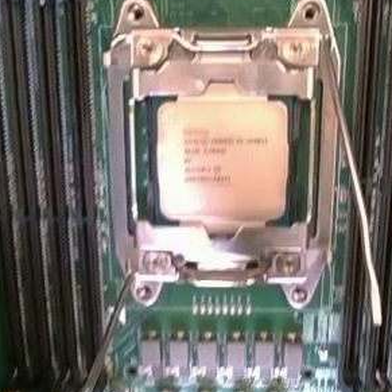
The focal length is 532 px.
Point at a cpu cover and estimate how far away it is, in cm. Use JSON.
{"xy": [217, 59], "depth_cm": 16.6}
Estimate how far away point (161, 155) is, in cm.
17.3
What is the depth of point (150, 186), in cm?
17.9
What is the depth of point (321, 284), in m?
0.189
